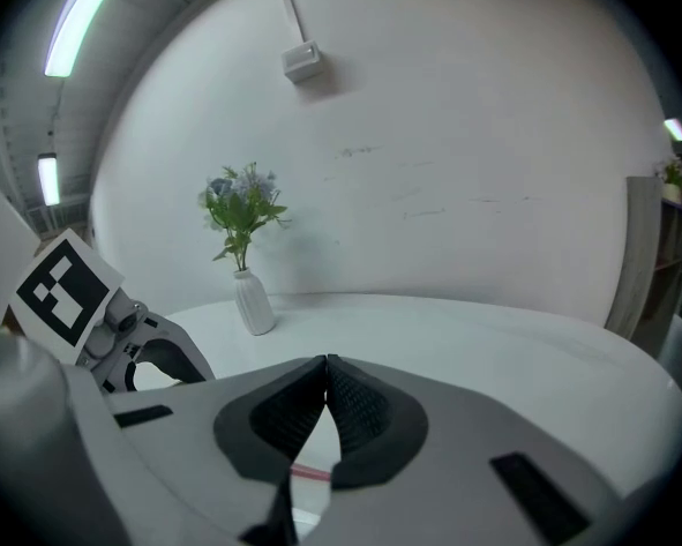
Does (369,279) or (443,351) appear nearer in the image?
(443,351)

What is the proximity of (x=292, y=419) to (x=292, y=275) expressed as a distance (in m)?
0.39

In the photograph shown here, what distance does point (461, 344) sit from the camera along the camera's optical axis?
202mm

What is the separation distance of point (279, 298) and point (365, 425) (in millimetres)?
418

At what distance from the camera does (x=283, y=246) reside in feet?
1.39

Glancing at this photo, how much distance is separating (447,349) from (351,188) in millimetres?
332

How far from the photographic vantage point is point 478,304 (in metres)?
0.27

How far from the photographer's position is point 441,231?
33.1cm

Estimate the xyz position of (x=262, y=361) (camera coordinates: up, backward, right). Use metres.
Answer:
(-0.137, -0.234, -0.118)

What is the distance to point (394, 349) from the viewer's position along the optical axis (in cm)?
22.5

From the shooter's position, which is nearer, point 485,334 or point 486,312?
point 485,334

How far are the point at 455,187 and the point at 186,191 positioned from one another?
2.553ft

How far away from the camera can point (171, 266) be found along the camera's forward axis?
576 millimetres

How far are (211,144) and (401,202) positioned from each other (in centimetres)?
55.3

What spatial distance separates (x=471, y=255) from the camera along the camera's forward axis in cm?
33.0

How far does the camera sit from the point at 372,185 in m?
0.33

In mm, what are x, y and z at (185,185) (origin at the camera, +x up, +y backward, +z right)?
(300, -426, -530)

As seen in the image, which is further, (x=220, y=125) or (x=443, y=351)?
(x=220, y=125)

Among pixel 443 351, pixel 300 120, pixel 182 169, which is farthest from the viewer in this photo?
pixel 182 169

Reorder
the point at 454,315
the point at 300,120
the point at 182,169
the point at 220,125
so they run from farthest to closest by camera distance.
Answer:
the point at 182,169
the point at 220,125
the point at 300,120
the point at 454,315

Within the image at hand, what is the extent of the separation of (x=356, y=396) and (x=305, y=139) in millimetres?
444

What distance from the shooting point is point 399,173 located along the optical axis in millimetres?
313

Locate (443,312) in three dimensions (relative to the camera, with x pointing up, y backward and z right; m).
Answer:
(-0.068, -0.277, 0.178)
